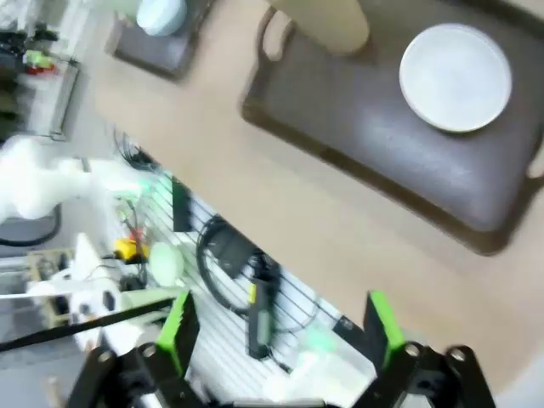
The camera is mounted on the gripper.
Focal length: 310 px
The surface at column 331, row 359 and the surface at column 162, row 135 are 608 millimetres apart.
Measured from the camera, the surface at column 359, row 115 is 364 millimetres away.
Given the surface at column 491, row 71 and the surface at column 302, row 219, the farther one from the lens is the surface at column 302, row 219.
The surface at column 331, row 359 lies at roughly 562 millimetres from the camera.
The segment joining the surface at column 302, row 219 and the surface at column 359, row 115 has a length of 166 millimetres.
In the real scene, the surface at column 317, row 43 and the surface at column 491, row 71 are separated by 245 millimetres, point to point.
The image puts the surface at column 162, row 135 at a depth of 671 millimetres.
